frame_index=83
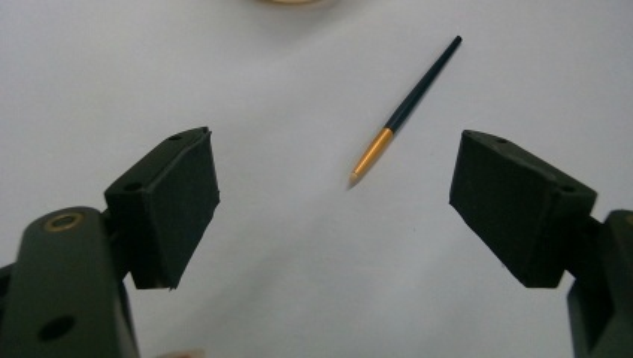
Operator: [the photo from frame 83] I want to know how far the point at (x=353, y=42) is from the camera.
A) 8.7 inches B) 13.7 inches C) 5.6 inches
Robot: A) 8.7 inches
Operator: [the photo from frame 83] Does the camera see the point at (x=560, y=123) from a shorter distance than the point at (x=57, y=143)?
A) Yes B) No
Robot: B) No
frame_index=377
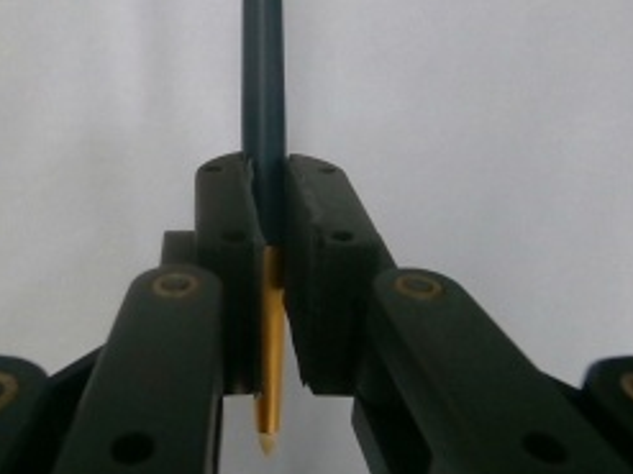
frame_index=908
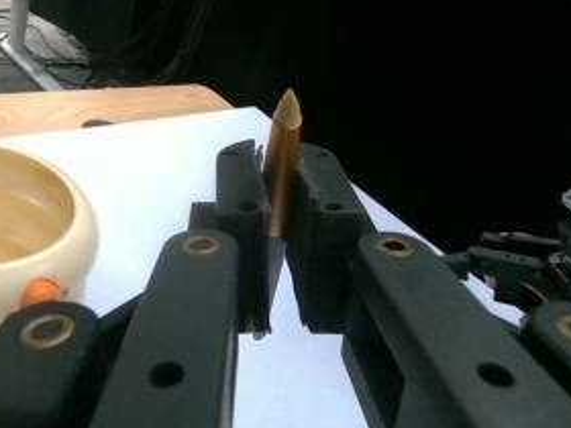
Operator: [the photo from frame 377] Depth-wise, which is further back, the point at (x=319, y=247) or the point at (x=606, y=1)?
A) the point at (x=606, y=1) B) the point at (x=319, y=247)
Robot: A) the point at (x=606, y=1)
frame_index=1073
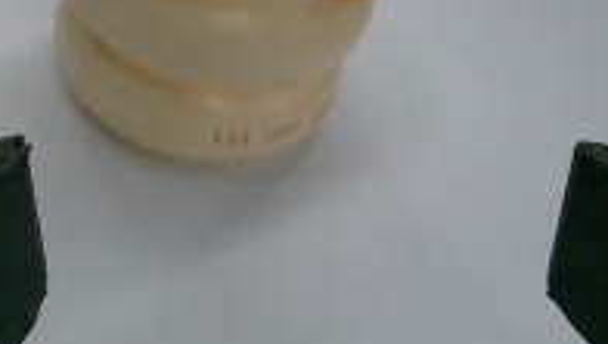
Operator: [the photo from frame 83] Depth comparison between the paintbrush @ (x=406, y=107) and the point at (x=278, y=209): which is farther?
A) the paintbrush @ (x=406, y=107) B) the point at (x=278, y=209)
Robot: A) the paintbrush @ (x=406, y=107)
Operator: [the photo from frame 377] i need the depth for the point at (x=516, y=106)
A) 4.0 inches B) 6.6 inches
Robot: B) 6.6 inches
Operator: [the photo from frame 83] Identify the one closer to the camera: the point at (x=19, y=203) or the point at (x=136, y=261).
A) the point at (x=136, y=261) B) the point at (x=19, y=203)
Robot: A) the point at (x=136, y=261)
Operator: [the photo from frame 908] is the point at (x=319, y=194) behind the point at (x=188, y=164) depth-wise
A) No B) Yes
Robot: A) No
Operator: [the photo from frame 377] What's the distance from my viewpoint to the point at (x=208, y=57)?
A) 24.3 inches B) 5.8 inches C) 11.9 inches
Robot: B) 5.8 inches
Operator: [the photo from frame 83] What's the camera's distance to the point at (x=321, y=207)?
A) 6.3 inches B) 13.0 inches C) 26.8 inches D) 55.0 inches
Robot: A) 6.3 inches
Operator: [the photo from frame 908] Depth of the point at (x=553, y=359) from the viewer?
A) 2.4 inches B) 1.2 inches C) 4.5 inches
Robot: A) 2.4 inches
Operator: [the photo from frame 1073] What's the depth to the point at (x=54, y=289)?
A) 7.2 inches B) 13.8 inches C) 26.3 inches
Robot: A) 7.2 inches
